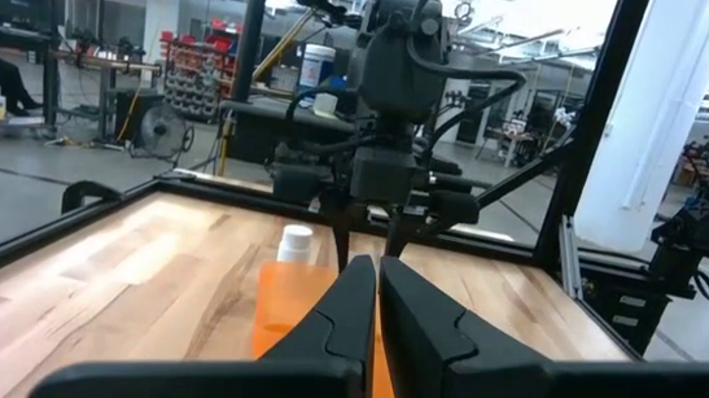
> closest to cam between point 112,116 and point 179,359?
point 179,359
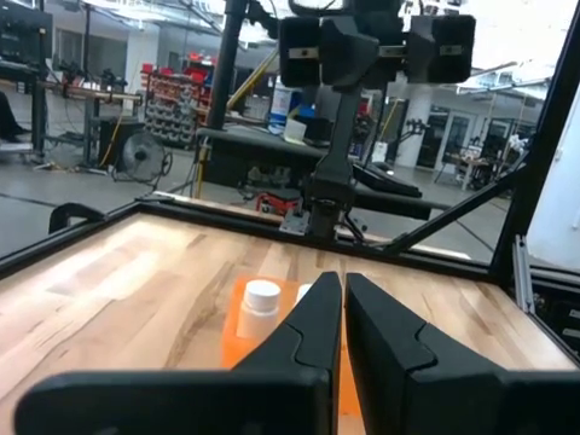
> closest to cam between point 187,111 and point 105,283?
point 105,283
